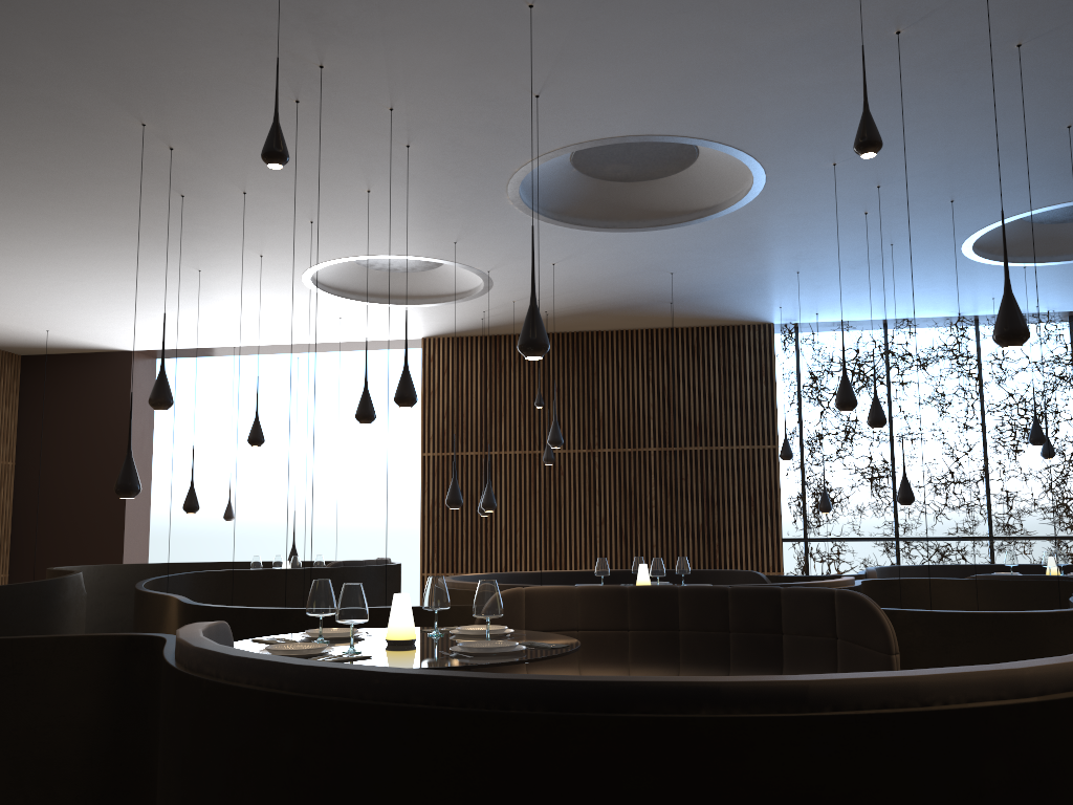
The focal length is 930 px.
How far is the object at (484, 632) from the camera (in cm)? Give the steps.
Endpoints: (448, 631), (513, 631)
Actual size ~ 33.6 cm
Size in the image = 513 - 448 = 65 px
Distance = focal length * actual size / size in the image = 930 * 33.6 / 65 = 480.7 cm
